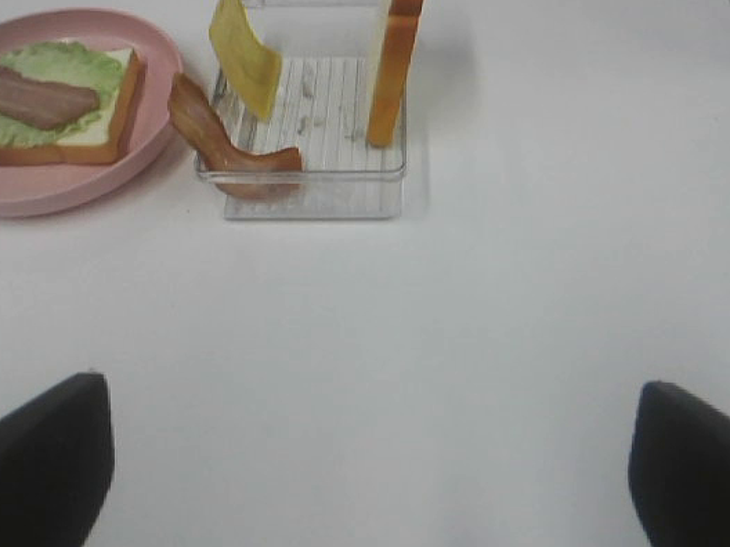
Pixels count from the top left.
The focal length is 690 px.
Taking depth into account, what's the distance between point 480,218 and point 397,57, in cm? Roughly 11.7 centimetres in a straight line.
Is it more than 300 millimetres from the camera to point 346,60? Yes.
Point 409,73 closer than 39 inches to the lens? Yes.
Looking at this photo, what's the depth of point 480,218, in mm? Depth: 453 millimetres.
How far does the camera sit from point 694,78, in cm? I'd estimate 52.0 centimetres.
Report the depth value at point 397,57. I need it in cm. It's roughly 42.6 centimetres from the lens.
